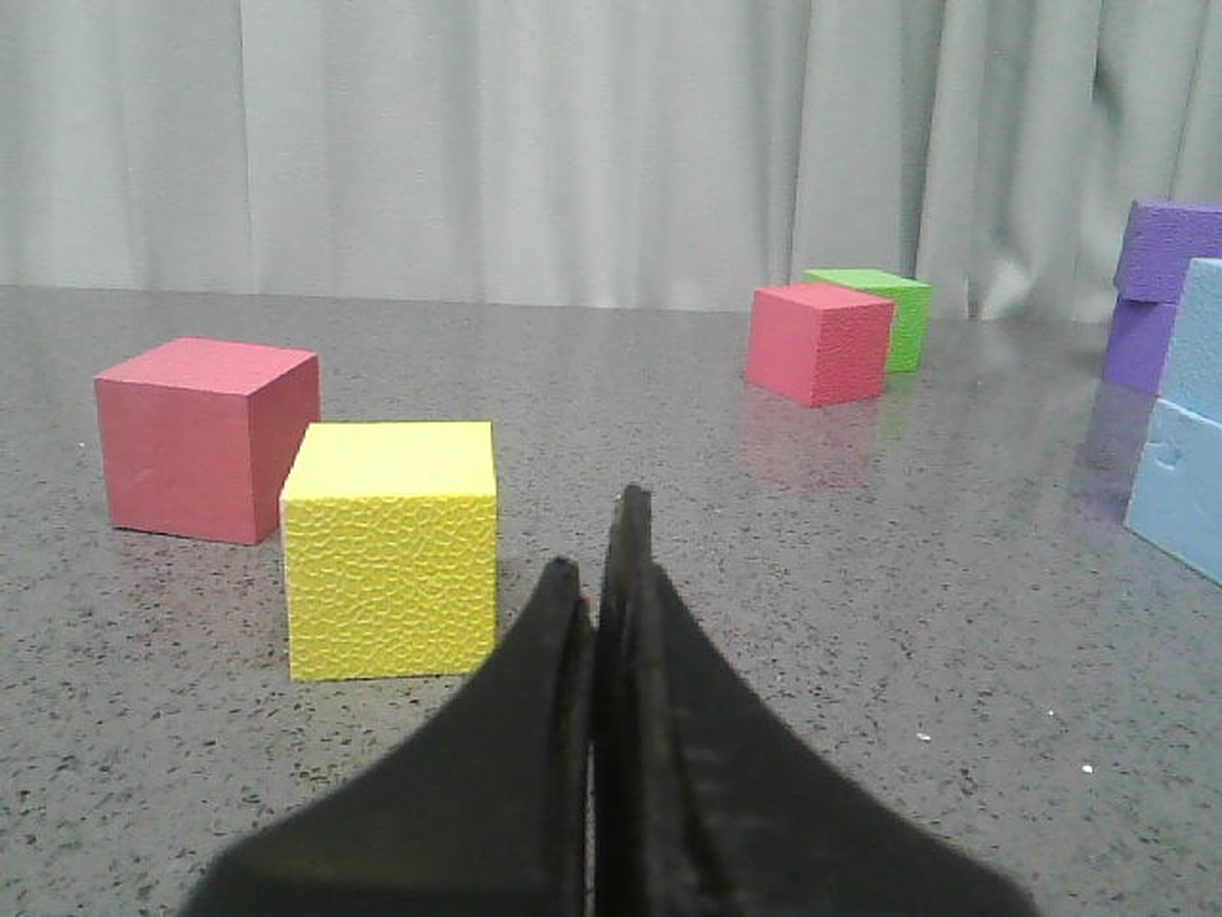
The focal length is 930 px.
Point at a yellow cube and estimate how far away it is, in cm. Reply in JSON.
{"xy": [388, 505], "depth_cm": 26.5}
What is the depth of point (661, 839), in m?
0.067
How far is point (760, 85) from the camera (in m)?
0.752
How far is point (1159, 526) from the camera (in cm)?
39.7
